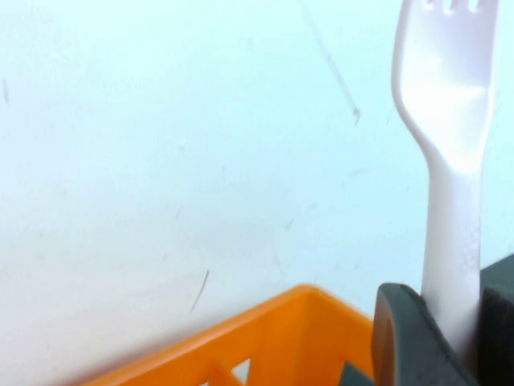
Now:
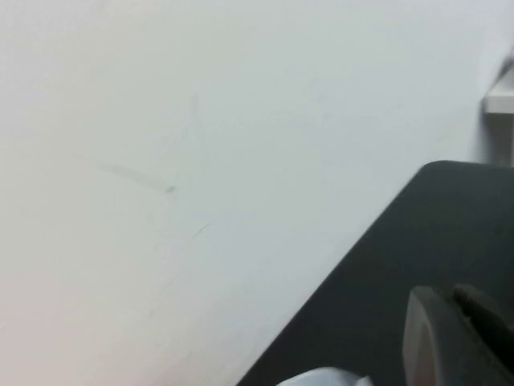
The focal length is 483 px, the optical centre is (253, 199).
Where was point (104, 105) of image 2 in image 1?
out of view
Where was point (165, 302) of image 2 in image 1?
[302, 224]
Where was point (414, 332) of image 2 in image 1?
on the gripper
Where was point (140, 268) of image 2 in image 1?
[302, 171]
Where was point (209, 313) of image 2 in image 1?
[326, 263]
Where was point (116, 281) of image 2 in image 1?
[279, 169]
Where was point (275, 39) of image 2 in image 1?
out of view
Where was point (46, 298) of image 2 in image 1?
[222, 144]
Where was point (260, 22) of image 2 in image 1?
out of view
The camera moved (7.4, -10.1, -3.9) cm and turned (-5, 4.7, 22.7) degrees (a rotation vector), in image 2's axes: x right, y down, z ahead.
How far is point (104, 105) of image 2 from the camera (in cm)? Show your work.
Match in image 1: out of view, so can't triangulate
Depth by eye ≈ 30.4 cm
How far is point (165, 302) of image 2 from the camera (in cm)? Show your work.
Match in image 1: (302, 224)
Lens distortion: small
Corrected for the turn = (302, 224) rotated by (5, -4.7, -22.7) degrees = (261, 170)
Shift in y = 170 - 302 = -132 px
Pixels from centre = 170 - 199 = -29 px
Depth = (focal length × move down - pixels from centre × move ahead) / shift = (483 × (-10.1) - (-29) × (-3.9)) / (-132) = (-4878.3 - 113.1) / (-132) = -4991.4 / (-132) = 37.8 cm
